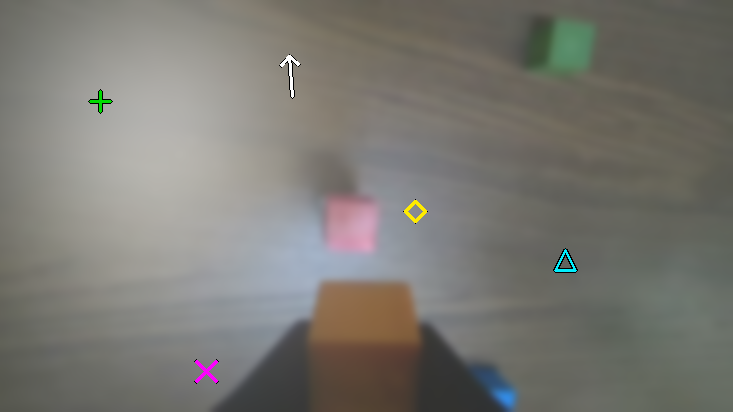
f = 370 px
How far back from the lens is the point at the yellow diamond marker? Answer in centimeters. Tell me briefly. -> Somewhere near 24.9 centimeters.
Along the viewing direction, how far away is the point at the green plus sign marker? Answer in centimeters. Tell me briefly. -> 20.7 centimeters.
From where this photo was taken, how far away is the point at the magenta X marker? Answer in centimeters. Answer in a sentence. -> The point at the magenta X marker sits about 24.5 centimeters away.
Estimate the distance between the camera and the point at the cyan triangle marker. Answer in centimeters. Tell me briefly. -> About 27.5 centimeters from the camera.
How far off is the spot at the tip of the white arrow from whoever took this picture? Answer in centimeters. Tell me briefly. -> About 21.9 centimeters from the camera.
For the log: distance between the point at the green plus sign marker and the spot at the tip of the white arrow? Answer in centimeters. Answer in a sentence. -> I'd say 10.9 centimeters.
